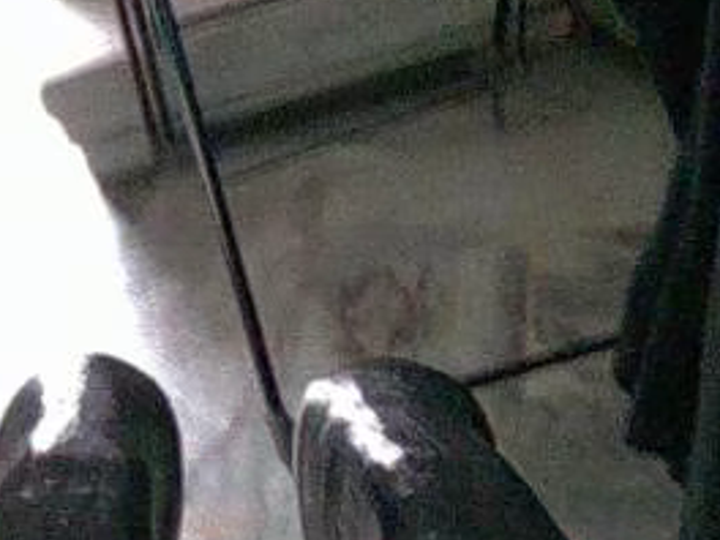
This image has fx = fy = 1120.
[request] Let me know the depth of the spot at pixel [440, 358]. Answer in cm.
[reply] Its depth is about 135.9 cm.
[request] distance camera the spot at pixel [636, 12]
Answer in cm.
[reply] The camera is 72.9 cm from the spot at pixel [636, 12].
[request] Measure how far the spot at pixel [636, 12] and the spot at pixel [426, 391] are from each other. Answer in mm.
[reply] Somewhere around 680 mm.
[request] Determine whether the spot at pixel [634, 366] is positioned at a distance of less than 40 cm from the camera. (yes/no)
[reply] No
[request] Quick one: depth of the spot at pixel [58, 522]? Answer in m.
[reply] Depth: 0.066 m.
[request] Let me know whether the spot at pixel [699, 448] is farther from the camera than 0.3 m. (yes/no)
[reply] Yes
